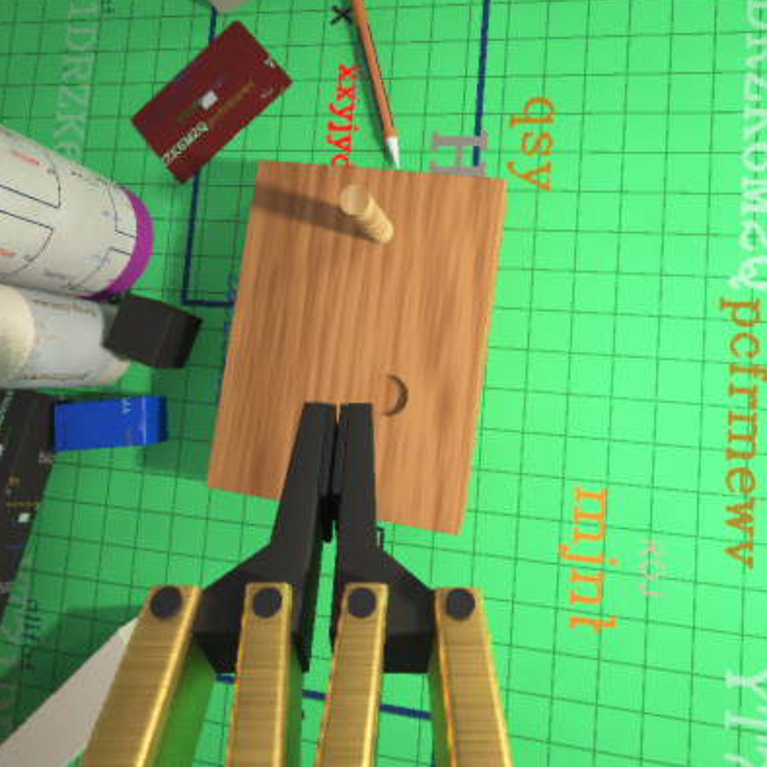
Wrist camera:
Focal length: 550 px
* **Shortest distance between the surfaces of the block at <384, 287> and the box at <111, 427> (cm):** 4.7 centimeters
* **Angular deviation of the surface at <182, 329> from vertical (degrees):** 0°
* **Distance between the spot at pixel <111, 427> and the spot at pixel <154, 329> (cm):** 5.8 centimeters
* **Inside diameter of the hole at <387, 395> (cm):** 1.8 centimeters
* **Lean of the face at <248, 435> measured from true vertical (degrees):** 90°
